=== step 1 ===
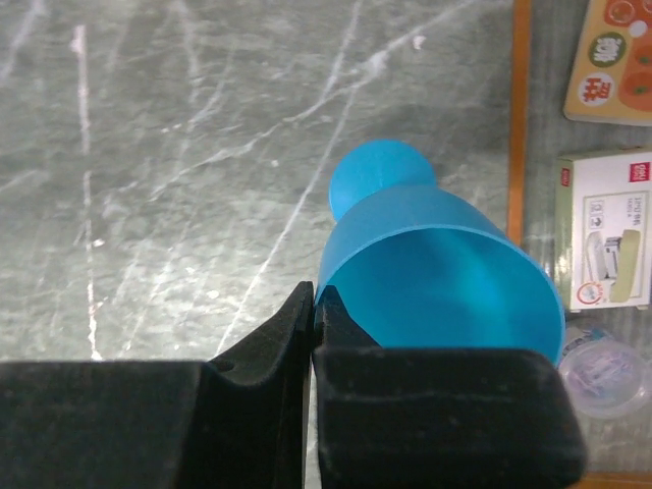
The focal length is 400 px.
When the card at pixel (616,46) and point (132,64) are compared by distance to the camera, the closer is the card at pixel (616,46).
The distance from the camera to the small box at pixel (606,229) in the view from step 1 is 277mm.
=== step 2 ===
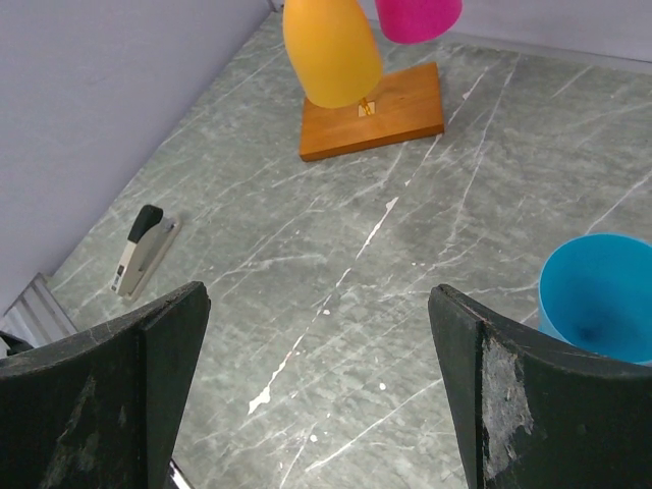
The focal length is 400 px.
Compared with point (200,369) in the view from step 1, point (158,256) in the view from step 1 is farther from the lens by 321mm.
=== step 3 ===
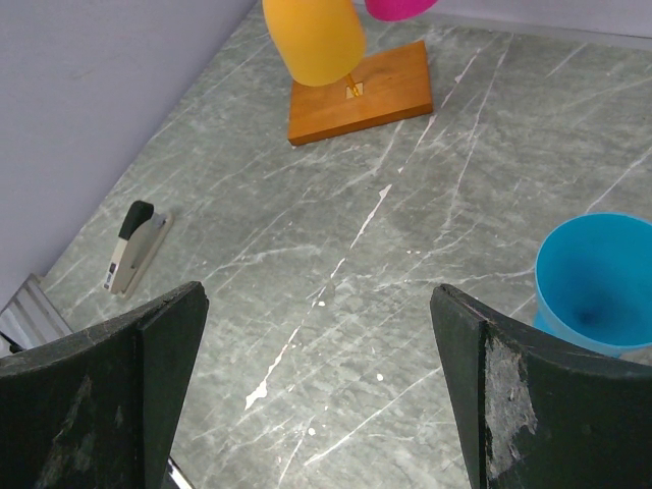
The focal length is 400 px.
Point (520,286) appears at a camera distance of 409mm.
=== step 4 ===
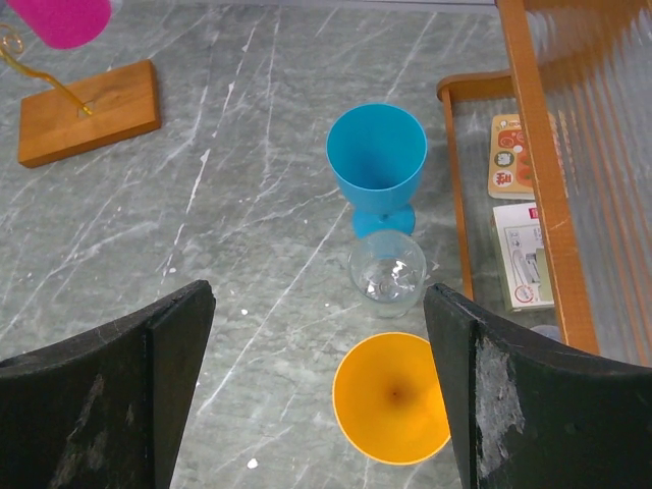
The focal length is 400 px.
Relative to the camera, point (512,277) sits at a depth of 400mm.
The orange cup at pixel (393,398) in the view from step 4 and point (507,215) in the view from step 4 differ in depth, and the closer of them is the orange cup at pixel (393,398) in the view from step 4.
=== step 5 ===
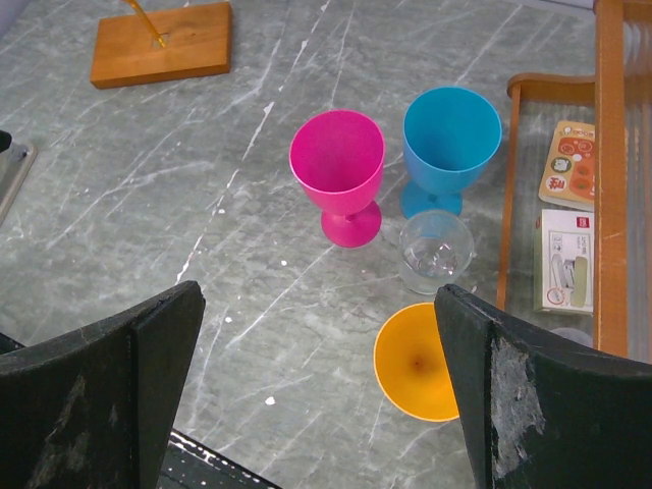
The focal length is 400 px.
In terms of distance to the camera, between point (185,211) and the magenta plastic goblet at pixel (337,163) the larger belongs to point (185,211).
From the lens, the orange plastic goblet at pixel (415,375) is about 384mm away.
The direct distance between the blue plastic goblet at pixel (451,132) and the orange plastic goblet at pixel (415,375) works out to 240mm.
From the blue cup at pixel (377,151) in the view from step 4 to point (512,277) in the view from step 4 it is 185mm.
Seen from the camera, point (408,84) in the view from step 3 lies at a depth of 549mm.
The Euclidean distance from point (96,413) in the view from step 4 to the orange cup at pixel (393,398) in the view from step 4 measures 327mm.
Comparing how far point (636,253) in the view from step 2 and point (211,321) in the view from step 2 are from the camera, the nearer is point (636,253) in the view from step 2.
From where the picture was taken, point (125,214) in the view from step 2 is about 728mm away.
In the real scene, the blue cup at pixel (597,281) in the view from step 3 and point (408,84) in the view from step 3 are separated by 359mm, point to point.
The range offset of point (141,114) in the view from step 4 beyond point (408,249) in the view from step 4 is 208mm.
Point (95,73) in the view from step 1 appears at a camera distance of 316mm.
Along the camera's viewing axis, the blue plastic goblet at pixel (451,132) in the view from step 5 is 397mm out.
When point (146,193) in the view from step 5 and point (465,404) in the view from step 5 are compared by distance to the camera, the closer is point (465,404) in the view from step 5.
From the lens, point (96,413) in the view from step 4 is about 74mm away.
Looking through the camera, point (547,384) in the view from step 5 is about 76mm away.
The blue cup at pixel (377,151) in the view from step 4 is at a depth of 390mm.
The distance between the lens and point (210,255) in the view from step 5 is 507mm.
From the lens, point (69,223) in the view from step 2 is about 736mm away.
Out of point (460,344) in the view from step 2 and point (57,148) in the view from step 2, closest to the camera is point (460,344) in the view from step 2.
